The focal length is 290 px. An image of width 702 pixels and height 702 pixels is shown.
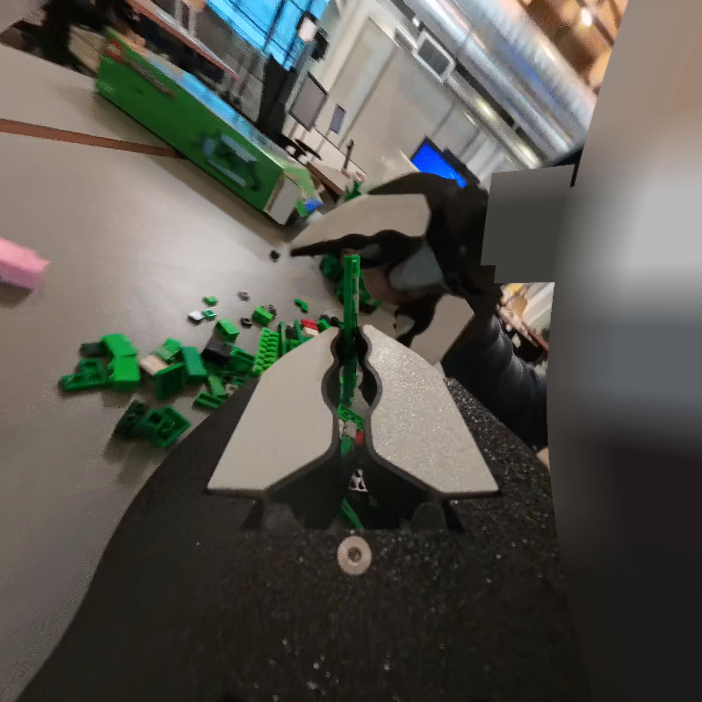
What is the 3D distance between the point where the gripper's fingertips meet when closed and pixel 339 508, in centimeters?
11.0

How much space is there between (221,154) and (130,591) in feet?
1.766

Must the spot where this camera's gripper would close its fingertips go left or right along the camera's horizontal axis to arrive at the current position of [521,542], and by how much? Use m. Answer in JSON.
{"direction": "right", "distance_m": 0.032}

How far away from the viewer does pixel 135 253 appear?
9.08 inches

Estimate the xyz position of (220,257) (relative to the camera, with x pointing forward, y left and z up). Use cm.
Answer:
(30.8, 13.6, 9.8)

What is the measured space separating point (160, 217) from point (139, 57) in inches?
11.42

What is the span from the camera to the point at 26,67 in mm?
331

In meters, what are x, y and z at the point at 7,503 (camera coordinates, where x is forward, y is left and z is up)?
(0.101, 0.118, -0.052)

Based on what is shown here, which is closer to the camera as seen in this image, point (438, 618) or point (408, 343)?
point (438, 618)

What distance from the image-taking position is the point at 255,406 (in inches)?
3.31

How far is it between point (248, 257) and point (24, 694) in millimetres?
351

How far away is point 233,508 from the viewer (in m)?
0.060

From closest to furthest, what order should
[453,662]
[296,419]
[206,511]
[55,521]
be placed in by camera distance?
[453,662] → [206,511] → [296,419] → [55,521]

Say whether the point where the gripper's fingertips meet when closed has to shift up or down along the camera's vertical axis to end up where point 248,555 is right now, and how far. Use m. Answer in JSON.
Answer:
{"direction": "down", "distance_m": 0.044}

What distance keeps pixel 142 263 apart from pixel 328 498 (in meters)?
0.220

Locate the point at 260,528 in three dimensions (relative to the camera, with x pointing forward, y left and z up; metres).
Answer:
(0.061, 0.019, -0.037)

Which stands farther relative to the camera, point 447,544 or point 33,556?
point 33,556

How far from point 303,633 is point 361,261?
201 millimetres

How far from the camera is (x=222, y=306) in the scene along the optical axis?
0.252m

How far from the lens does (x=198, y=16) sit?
143.07 inches

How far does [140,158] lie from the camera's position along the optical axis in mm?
352

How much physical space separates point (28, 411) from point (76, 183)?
0.745 feet

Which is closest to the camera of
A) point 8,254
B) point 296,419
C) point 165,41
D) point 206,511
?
point 206,511

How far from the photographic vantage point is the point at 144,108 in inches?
16.37

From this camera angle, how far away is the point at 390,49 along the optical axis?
16.313ft

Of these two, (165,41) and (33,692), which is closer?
(33,692)

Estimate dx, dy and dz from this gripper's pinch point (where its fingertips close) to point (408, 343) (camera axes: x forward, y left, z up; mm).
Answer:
(29, -34, -5)
